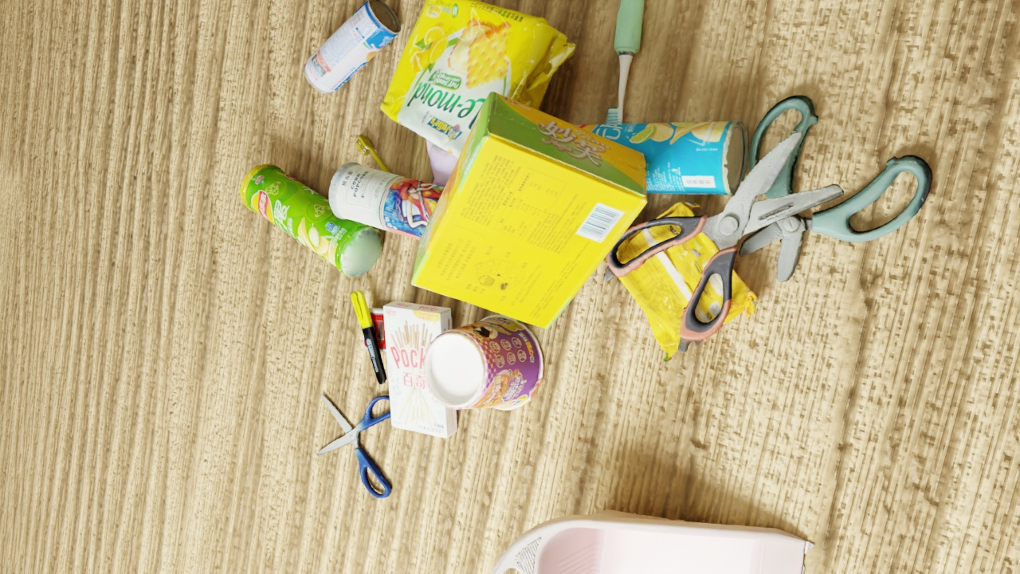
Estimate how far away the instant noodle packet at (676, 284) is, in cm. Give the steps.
Opposite edges: (666, 209), (730, 322)
Physical size across the line of sight ≈ 12.6 cm
Size in pixels = √((730 - 666)² + (322 - 209)²) = 130 px
Focal length ≈ 730 px
Distance from the camera = focal length × physical size / size in pixels = 730 × 12.6 / 130 = 70.8 cm
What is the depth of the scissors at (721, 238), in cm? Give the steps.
Opposite edges: (646, 315), (840, 187)
Physical size across the line of sight ≈ 20.8 cm
Size in pixels = √((840 - 646)² + (315 - 187)²) = 232 px
Distance from the camera = focal length × physical size / size in pixels = 730 × 20.8 / 232 = 65.4 cm
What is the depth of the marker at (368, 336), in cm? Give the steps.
Opposite edges: (355, 291), (384, 382)
Physical size across the line of sight ≈ 12.1 cm
Size in pixels = √((384 - 355)² + (382 - 291)²) = 96 px
Distance from the camera = focal length × physical size / size in pixels = 730 × 12.1 / 96 = 92.0 cm
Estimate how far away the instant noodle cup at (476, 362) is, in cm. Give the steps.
Opposite edges: (423, 363), (544, 362)
Physical size across the line of sight ≈ 13.3 cm
Size in pixels = √((544 - 423)² + (363 - 362)²) = 121 px
Distance from the camera = focal length × physical size / size in pixels = 730 × 13.3 / 121 = 80.2 cm
